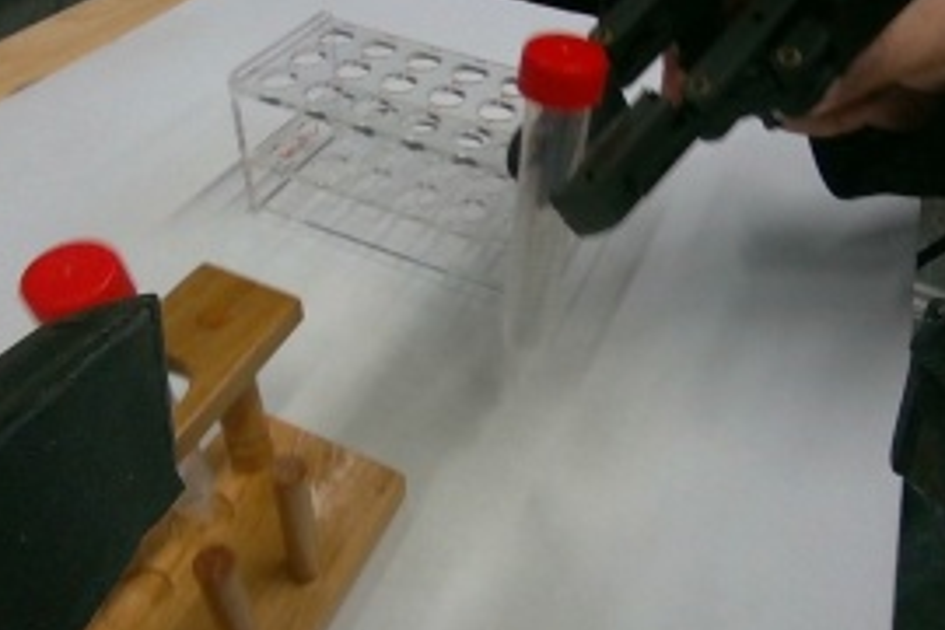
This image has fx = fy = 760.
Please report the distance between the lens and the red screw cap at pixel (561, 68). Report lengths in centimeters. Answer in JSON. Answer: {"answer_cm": 17.9}
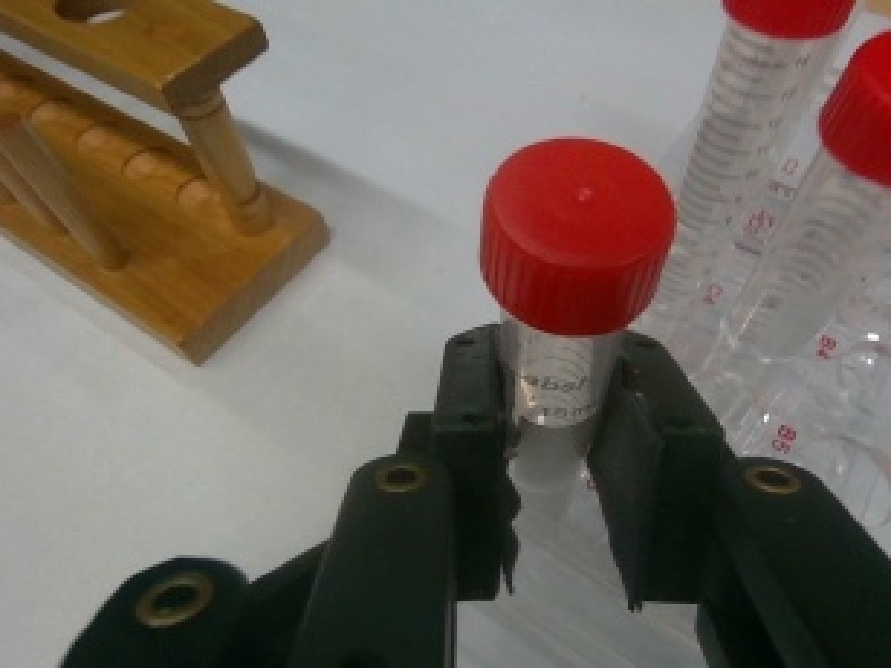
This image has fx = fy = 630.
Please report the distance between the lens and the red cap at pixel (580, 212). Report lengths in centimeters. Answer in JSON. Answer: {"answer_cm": 5.4}
